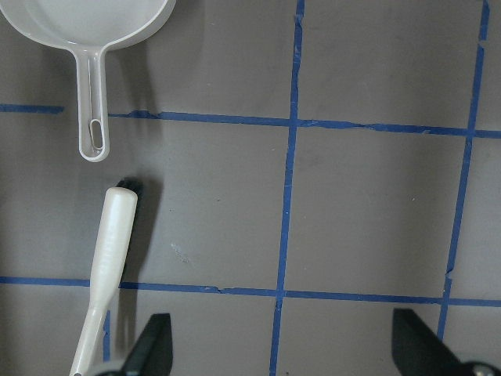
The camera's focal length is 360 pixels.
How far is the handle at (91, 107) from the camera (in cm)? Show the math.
Actual span ≈ 12.6 cm
Opposite edges: (89, 49), (93, 161)
Apparent span = √((93 - 89)² + (161 - 49)²) = 112 px
Depth = focal length × actual span / apparent span = 360 × 12.6 / 112 = 40.5 cm
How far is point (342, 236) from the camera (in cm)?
50.5
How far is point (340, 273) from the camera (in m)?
0.513
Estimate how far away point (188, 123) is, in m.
0.482
